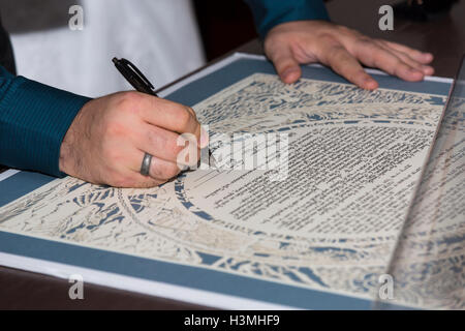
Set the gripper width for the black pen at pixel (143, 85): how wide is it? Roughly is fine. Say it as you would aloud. thirteen millimetres
